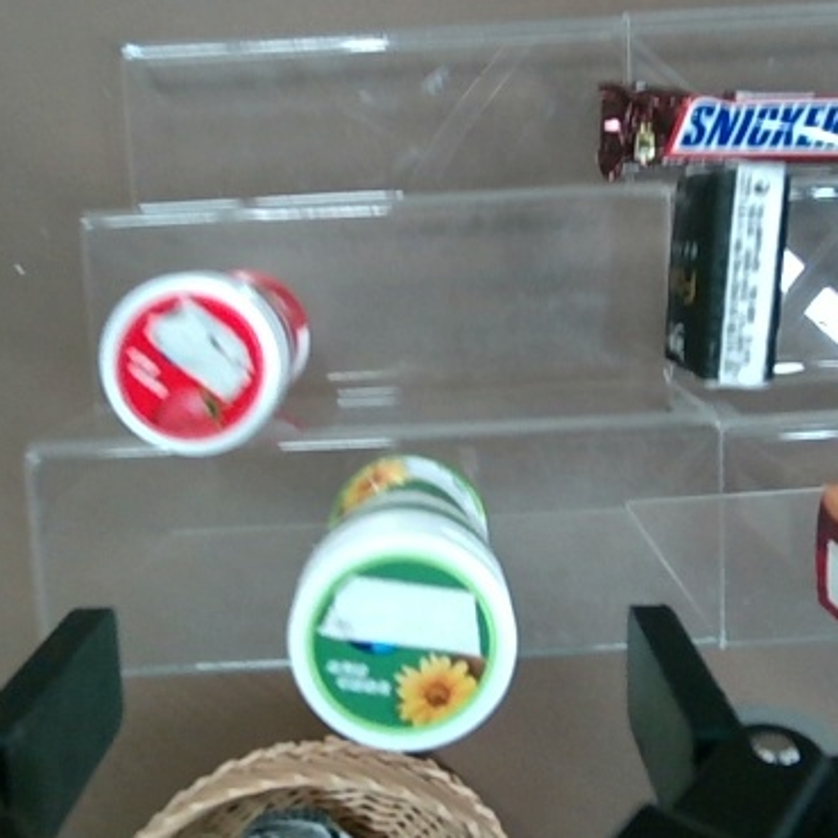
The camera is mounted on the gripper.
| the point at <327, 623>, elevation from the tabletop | 233 mm |
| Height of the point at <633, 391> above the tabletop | 82 mm |
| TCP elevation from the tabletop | 281 mm |
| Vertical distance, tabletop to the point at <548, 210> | 84 mm |
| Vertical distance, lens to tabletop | 432 mm |
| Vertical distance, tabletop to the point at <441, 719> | 233 mm |
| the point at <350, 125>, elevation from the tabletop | 0 mm |
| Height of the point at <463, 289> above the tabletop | 81 mm |
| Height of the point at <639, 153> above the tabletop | 40 mm |
